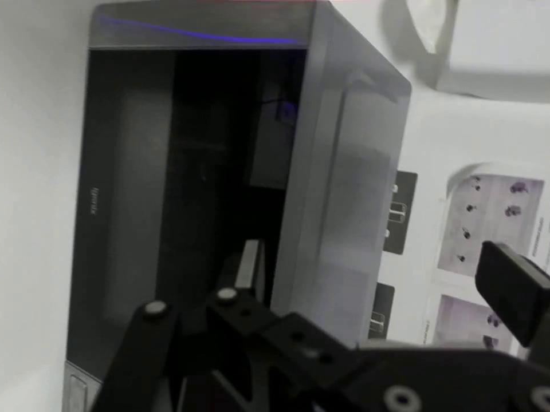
| the control strip at (78,393) z distance from camera | 44.1 cm |
| the microwave at (354,189) z distance from camera | 39.3 cm |
| the spot at (487,182) z distance from camera | 64.6 cm |
| the spot at (533,83) z distance from camera | 52.7 cm |
| the spot at (531,163) z distance from camera | 61.7 cm |
| the spot at (409,187) z distance from camera | 70.1 cm |
